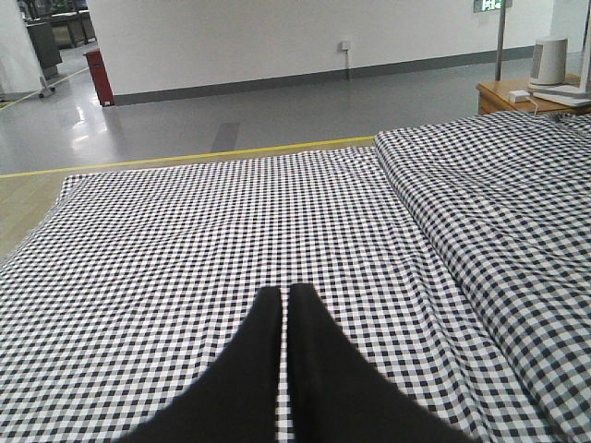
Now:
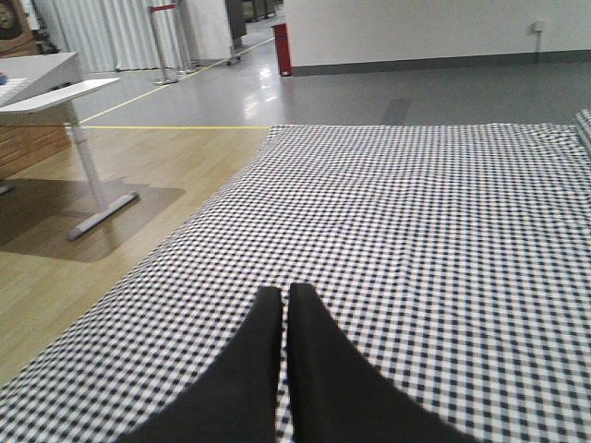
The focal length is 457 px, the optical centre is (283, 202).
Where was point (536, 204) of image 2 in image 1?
[343, 241]
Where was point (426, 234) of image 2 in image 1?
[233, 302]
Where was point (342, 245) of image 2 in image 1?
[133, 338]
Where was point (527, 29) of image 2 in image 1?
[336, 49]
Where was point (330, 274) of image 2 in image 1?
[113, 387]
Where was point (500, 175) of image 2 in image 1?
[309, 212]
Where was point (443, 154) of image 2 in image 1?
[256, 193]
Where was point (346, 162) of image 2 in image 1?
[151, 216]
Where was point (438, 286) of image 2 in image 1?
hidden
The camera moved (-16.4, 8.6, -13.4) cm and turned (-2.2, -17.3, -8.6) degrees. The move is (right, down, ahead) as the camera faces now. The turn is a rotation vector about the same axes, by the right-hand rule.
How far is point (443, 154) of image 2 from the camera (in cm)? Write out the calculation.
In image 1: (256, 193)
Lens distortion: small
Without the rotation = (256, 193) rotated by (2.2, 17.3, 8.6) degrees = (399, 181)
Disparity in x = 399 - 443 = -44 px
Pixels from centre = 399 - 283 = 116 px
Depth = (focal length * move right - pixels from centre * move ahead) / disparity = (457 * (-16.4) - 116 * (-13.4)) / (-44) = (-7494.8 - (-1554.4)) / (-44) = -5940.4 / (-44) = 135.0 cm
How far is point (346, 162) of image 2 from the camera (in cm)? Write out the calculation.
In image 1: (151, 216)
Lens distortion: small
Without the rotation = (151, 216) rotated by (2.2, 17.3, 8.6) degrees = (293, 189)
Disparity in x = 293 - 346 = -53 px
Pixels from centre = 293 - 283 = 10 px
Depth = (focal length * move right - pixels from centre * move ahead) / disparity = (457 * (-16.4) - 10 * (-13.4)) / (-53) = (-7494.8 - (-134)) / (-53) = -7360.8 / (-53) = 138.9 cm
